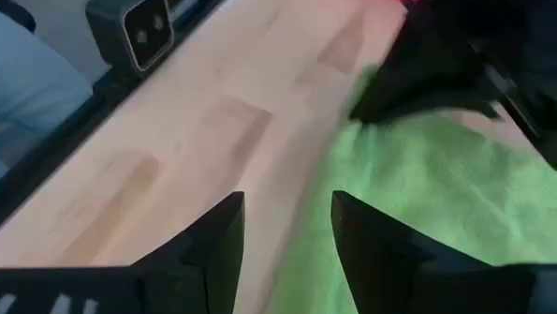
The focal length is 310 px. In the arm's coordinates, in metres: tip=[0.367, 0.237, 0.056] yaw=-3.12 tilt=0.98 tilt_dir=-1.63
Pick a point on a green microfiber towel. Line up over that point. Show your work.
Green microfiber towel: pixel (468, 188)
Going straight down, the gripper lands at: (270, 255)
Gap right in the picture ≈ 0.128 m
Gap up in the picture ≈ 0.043 m
Picture right, in the arm's axes = (cos(yaw), sin(yaw)) = (cos(-3.12), sin(-3.12)) = (-1.000, -0.022)
Picture up, in the arm's axes = (-sin(yaw), cos(yaw)) = (0.022, -1.000)
Move = gap right × picture right + gap up × picture up = 0.128 × (-1.000, -0.022) + 0.043 × (0.022, -1.000) = (-0.127, -0.046) m
Goal = tip + move = (0.367, 0.237) + (-0.127, -0.046) = (0.240, 0.191) m
Length of the move = √((-0.127)² + (-0.046)²) = 0.135 m
Lined up to begin with (within 0.02 m)? 0.135 ≥ 0.02, so no
